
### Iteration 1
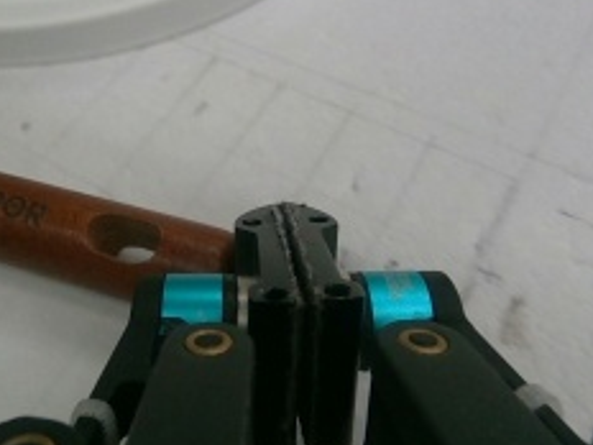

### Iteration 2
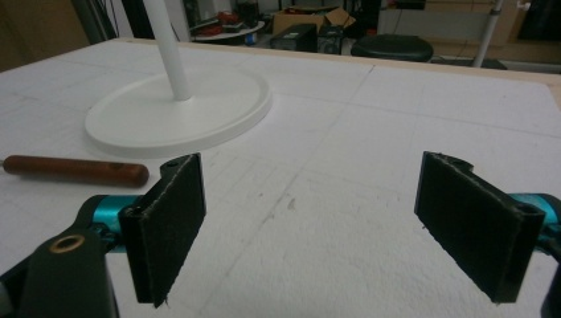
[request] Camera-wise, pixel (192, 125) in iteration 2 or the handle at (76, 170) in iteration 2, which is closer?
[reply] the handle at (76, 170) in iteration 2
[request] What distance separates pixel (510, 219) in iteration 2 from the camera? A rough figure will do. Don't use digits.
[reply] sixty-one millimetres
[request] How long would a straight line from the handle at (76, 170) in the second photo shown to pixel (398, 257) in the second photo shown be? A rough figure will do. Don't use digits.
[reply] two hundred forty-five millimetres
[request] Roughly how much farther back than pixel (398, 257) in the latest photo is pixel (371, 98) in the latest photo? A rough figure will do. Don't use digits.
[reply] one hundred sixty-five millimetres
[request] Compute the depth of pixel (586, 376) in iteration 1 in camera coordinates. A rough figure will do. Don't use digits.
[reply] one hundred nine millimetres
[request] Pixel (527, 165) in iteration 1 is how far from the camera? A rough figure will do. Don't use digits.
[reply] one hundred thirty-two millimetres
